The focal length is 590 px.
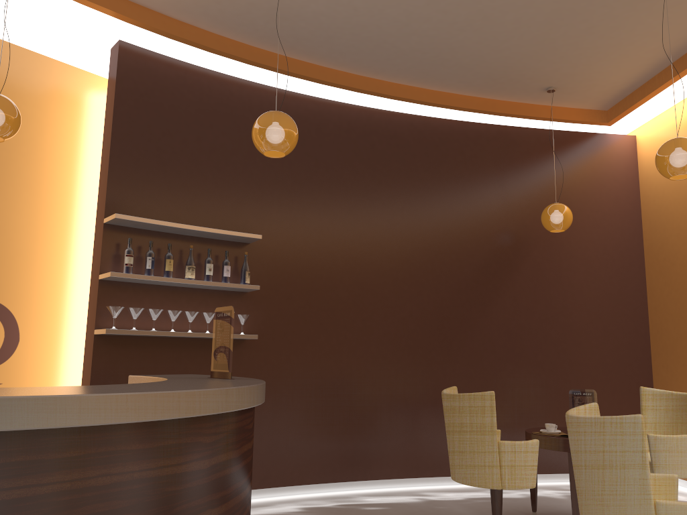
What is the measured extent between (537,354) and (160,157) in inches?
165

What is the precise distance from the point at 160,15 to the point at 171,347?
107 inches

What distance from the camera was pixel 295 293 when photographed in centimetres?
555

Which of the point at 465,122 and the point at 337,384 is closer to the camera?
the point at 337,384

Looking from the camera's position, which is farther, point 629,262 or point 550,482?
point 629,262

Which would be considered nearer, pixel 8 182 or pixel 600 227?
pixel 8 182

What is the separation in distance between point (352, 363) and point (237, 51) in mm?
3056

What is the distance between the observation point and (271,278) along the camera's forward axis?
17.9ft

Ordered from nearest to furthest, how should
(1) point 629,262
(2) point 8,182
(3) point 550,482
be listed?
1. (2) point 8,182
2. (3) point 550,482
3. (1) point 629,262

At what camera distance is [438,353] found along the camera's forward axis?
19.7 ft

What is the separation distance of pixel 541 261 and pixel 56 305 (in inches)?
188

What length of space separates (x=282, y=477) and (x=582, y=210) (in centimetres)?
424

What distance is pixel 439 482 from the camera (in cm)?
588

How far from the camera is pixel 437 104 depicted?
621cm

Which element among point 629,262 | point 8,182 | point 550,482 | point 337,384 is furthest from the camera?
point 629,262

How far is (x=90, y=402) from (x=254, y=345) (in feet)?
11.1

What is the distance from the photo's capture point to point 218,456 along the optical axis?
8.06ft

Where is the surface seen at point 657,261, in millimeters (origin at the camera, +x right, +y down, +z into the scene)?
(3359, 39, 6358)

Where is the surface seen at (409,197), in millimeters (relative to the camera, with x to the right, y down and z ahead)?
(685, -623, 6169)

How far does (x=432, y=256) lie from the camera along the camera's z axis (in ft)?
20.1

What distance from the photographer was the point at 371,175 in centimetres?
606

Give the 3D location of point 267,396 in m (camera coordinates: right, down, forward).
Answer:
(-0.68, 1.24, 5.28)

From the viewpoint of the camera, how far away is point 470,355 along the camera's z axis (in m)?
6.07
